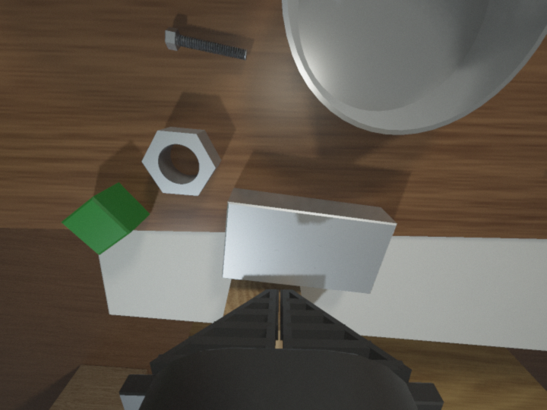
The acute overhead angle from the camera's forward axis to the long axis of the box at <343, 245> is 81°.
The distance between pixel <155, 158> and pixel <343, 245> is 0.11 m.
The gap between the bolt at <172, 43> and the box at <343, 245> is 0.07 m.
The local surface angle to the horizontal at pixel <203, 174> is 0°.
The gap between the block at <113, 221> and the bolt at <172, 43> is 0.08 m.
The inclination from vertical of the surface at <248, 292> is 0°.
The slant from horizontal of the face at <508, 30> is 76°.
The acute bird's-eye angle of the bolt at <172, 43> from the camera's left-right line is 11°.
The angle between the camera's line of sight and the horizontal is 67°.
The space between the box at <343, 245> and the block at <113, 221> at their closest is 0.05 m.
